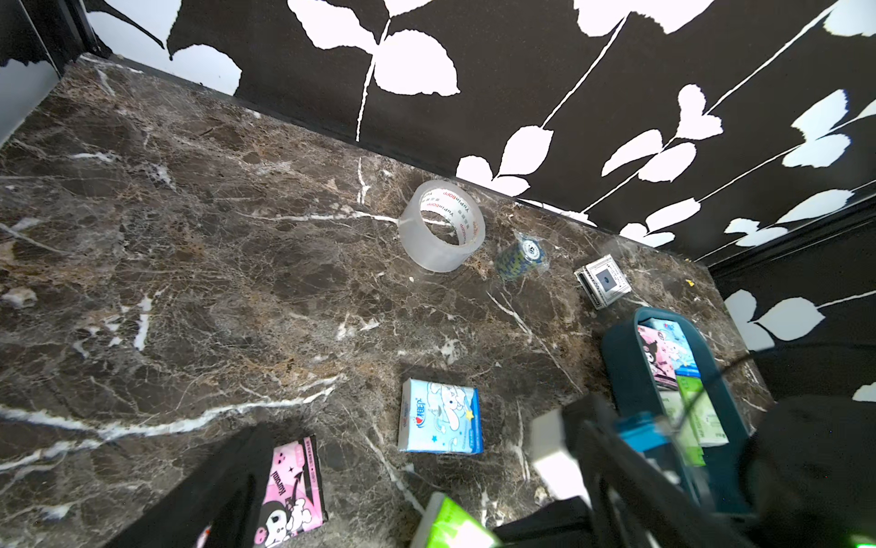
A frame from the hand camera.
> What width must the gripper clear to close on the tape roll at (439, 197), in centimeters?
9.2 centimeters
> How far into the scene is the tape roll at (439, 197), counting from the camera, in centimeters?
39.2 centimeters
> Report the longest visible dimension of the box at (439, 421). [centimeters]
7.5 centimeters
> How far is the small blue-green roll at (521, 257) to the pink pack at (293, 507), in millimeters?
317 millimeters
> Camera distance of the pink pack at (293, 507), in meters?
0.201 meters
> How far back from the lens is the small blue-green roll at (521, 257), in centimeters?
38.5 centimeters
